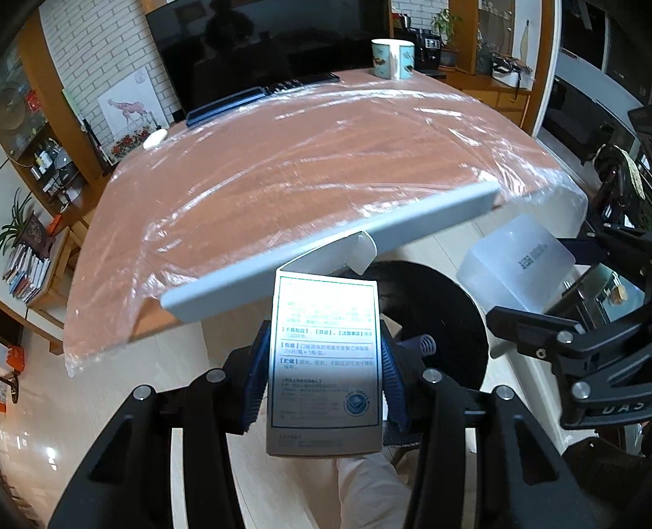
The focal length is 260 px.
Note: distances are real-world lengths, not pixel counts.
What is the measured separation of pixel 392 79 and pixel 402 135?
25.0 centimetres

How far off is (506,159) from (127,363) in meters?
1.329

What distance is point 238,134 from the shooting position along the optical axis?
0.317m

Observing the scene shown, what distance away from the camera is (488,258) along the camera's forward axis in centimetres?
11.2

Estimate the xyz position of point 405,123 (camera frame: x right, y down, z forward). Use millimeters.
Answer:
(103, -181, 281)

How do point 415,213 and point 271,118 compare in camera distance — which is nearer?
point 415,213

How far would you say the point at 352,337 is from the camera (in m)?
0.097

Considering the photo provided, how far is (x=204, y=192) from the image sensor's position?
24.9 centimetres

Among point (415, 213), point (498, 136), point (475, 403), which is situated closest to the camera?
point (475, 403)

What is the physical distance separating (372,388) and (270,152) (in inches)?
10.64

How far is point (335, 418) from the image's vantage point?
3.19 inches

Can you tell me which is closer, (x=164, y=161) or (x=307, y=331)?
(x=307, y=331)

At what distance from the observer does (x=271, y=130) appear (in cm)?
30.7

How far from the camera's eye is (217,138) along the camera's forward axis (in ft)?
1.059

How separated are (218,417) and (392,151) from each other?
27.2 centimetres

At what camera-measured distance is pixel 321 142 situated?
271mm

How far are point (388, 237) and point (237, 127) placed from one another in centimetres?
30.0

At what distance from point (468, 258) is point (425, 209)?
6.8cm

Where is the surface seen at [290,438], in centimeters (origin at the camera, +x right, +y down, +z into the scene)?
(-1.2, 6.2, 7.5)

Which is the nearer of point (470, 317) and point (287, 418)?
point (287, 418)

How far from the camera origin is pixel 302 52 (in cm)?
99.1

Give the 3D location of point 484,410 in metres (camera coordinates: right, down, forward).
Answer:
(0.052, 0.047, 0.060)

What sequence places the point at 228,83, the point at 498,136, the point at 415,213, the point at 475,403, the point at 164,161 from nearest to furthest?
1. the point at 475,403
2. the point at 415,213
3. the point at 498,136
4. the point at 164,161
5. the point at 228,83
